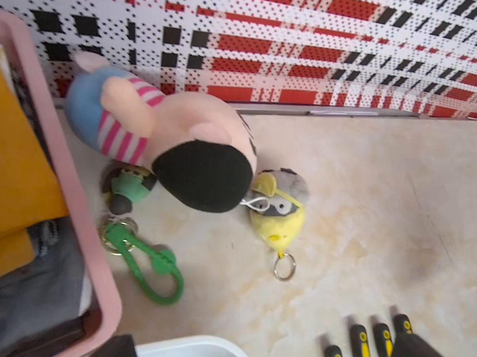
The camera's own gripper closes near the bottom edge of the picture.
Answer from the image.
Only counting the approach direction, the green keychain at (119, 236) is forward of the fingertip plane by 0.15 m.
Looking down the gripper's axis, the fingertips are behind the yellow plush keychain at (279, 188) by 0.20 m.
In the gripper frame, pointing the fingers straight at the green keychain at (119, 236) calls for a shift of 0.13 m to the left and 0.06 m down.
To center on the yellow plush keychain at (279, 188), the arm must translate right.
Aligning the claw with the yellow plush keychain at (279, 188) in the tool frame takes 0.02 m to the right and 0.04 m down.
